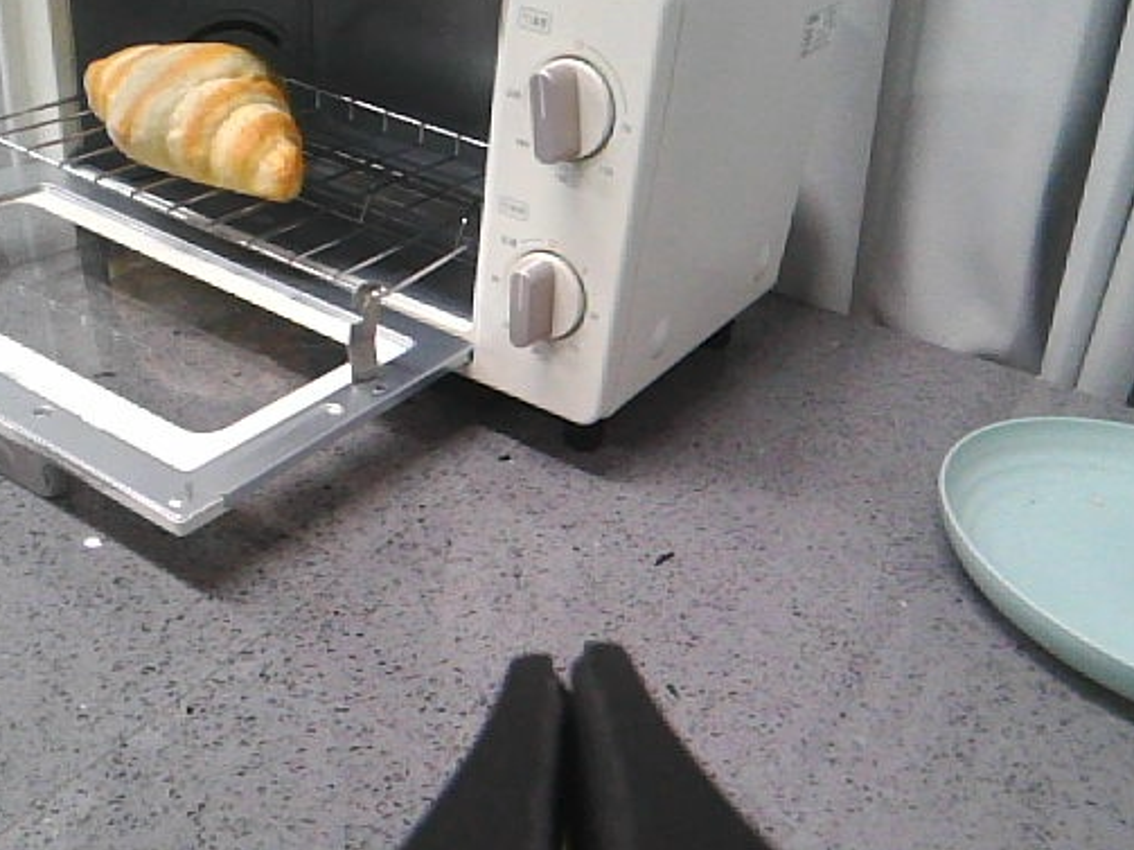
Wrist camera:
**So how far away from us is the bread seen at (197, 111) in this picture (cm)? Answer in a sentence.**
The depth of the bread seen at (197, 111) is 47.7 centimeters.

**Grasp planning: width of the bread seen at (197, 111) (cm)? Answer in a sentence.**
The bread seen at (197, 111) is roughly 6.1 centimeters across.

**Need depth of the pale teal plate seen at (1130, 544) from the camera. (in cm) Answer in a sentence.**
The z-distance from the camera to the pale teal plate seen at (1130, 544) is 47.8 centimeters.

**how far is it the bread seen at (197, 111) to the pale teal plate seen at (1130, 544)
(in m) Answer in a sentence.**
A string stretched from the bread seen at (197, 111) to the pale teal plate seen at (1130, 544) would measure 0.442 meters.

